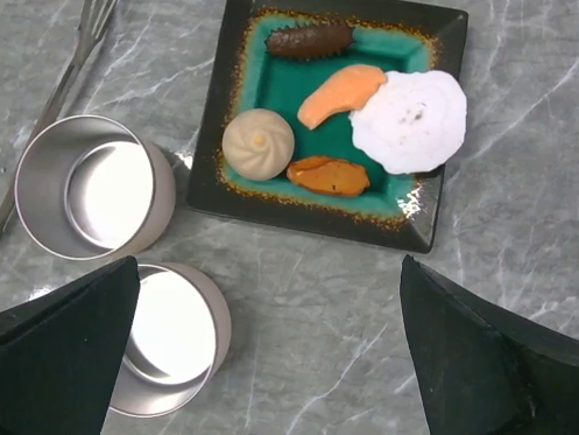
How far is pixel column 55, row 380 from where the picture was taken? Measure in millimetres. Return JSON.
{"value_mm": 96}
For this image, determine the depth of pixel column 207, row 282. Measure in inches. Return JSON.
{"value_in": 15.3}
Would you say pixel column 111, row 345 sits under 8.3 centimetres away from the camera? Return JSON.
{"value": false}
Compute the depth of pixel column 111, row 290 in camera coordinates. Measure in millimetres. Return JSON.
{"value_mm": 127}
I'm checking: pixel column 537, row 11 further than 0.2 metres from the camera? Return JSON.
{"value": true}
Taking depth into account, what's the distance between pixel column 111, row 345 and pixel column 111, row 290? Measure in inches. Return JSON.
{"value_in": 0.6}
